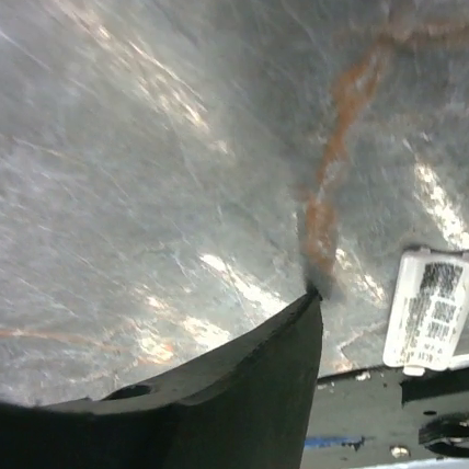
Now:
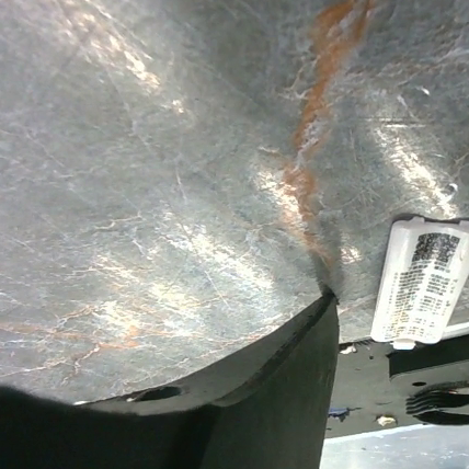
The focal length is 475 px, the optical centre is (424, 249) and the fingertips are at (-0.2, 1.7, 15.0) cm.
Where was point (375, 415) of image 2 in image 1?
[388, 446]
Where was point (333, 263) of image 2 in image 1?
[349, 288]
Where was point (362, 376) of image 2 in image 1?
[376, 404]
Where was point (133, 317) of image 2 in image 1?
[170, 333]
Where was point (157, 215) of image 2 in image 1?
[198, 240]
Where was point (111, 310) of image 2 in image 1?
[151, 326]
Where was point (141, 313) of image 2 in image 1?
[178, 330]
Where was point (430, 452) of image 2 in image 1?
out of view
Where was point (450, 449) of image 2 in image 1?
out of view
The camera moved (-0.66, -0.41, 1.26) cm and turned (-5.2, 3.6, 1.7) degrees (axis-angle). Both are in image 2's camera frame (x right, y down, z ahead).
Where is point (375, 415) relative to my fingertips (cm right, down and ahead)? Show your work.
In image 1: (388, 446)
Lens distortion: small
Corrected for the turn = (388, 446) rotated by (5.2, -3.6, -1.7) degrees = (365, 400)
Shift in y = 400 − 415 = -15 px
Pixels from centre = 400 − 249 = 151 px
Depth = (focal length × move down − pixels from centre × move ahead) ÷ shift = (475 × (-0.41) − 151 × 1.26) ÷ (-15) = (-194.75 − 190.26) ÷ (-15) = -385.01 ÷ (-15) = 25.7 cm
Right of the camera = (x − centre x) × depth ÷ focal length = (375 − 424) × 25.7 ÷ 475 = -2.7 cm
Down from the camera = (y − centre y) × depth ÷ focal length = (415 − 249) × 25.7 ÷ 475 = 9.0 cm
From the fingertips = (right, down, depth) − fingertips = (-2.7, 9.0, 25.7) − (-0.2, 1.7, 15.0) = (-2.5, 7.3, 10.7) cm
Would the fingertips close on that exact spot? no
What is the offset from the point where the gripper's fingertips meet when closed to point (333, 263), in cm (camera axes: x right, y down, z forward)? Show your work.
In image 1: (349, 288)
Lens distortion: small
Corrected for the turn = (349, 288) rotated by (5.2, -3.6, -1.7) degrees = (319, 248)
Shift in y = 248 − 263 = -15 px
Pixels from centre = 248 − 249 = -1 px
Depth = (focal length × move down − pixels from centre × move ahead) ÷ shift = (475 × (-0.41) − (-1) × 1.26) ÷ (-15) = (-194.75 − (-1.26)) ÷ (-15) = -193.49 ÷ (-15) = 12.9 cm
Right of the camera = (x − centre x) × depth ÷ focal length = (333 − 424) × 12.9 ÷ 475 = -2.5 cm
Down from the camera = (y − centre y) × depth ÷ focal length = (263 − 249) × 12.9 ÷ 475 = 0.4 cm
From the fingertips = (right, down, depth) − fingertips = (-2.5, 0.4, 12.9) − (-0.2, 1.7, 15.0) = (-2.3, -1.3, -2.1) cm
Would the fingertips close on that exact spot? no
